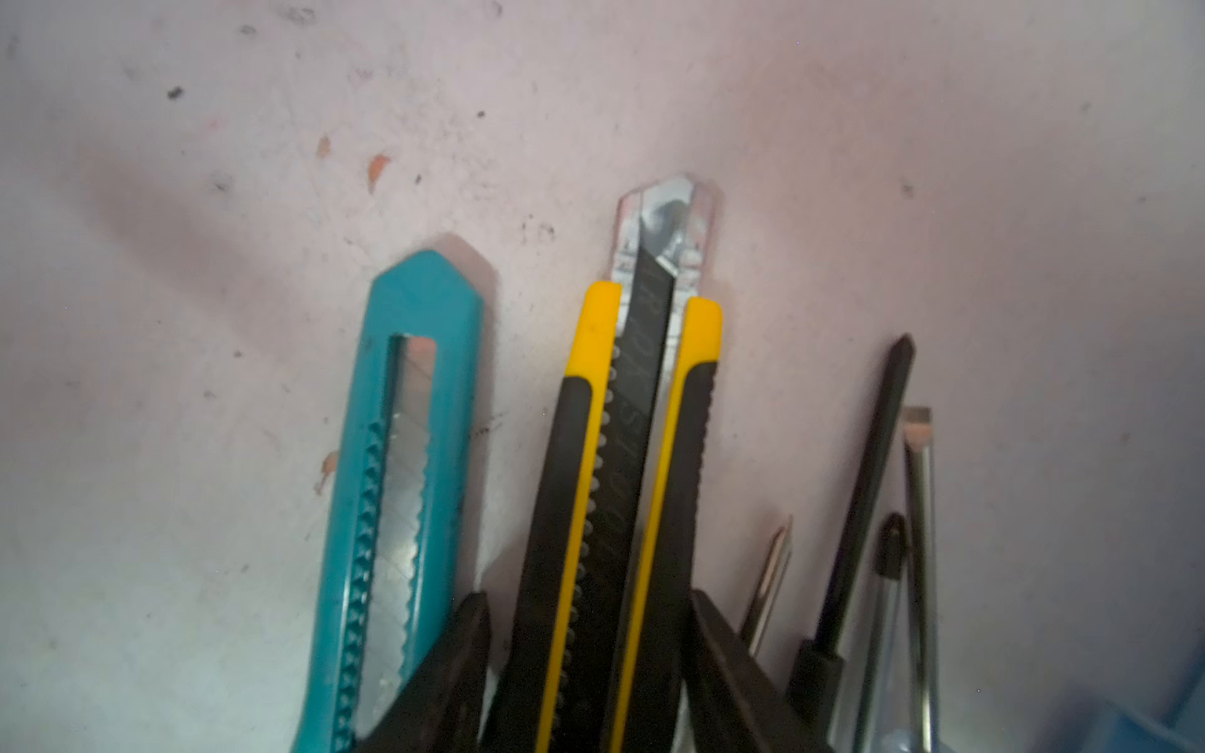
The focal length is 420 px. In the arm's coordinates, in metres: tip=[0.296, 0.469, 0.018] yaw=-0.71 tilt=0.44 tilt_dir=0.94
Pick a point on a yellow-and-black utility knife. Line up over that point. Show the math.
Yellow-and-black utility knife: pixel (592, 676)
Where the gripper would land: (575, 615)
Offset right in the image ≈ 0.004 m
Offset up in the image ≈ -0.006 m
Image right, in the arm's axes = (cos(yaw), sin(yaw)) = (cos(-0.71), sin(-0.71)) = (0.758, -0.652)
Image up, in the arm's axes = (-sin(yaw), cos(yaw)) = (0.652, 0.758)
Move = offset right × image right + offset up × image up = 0.004 × (0.758, -0.652) + (-0.006) × (0.652, 0.758) = (-0.001, -0.007) m
New position = tip + move = (0.296, 0.469) + (-0.001, -0.007) = (0.295, 0.462) m
Length of the move = √((-0.001)² + (-0.007)²) = 0.007 m
Lined up to begin with (within 0.02 m)? 0.007 < 0.02, so yes
